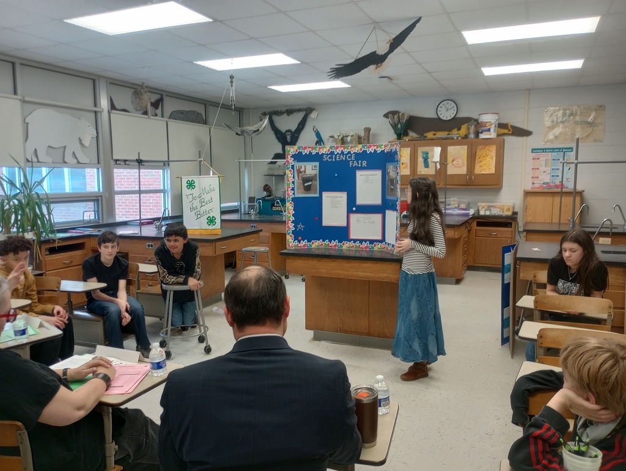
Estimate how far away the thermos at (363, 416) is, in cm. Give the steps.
Edges: (363, 385), (373, 446)
True span across the view ≈ 20.3 cm
Span in pixels = √((373 − 363)² + (446 − 385)²) = 62 px
Focal length ≈ 510 px
Distance = focal length × true span / span in pixels = 510 × 20.3 / 62 = 167.0 cm
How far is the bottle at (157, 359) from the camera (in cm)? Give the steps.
Edges: (155, 342), (158, 376)
True span across the view ≈ 13.5 cm
Span in pixels = √((158 − 155)² + (376 − 342)²) = 34 px
Distance = focal length × true span / span in pixels = 510 × 13.5 / 34 = 202.5 cm
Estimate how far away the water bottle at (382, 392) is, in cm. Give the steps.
Edges: (379, 374), (386, 414)
True span across the view ≈ 15.0 cm
Span in pixels = √((386 − 379)² + (414 − 374)²) = 41 px
Distance = focal length × true span / span in pixels = 510 × 15.0 / 41 = 186.6 cm
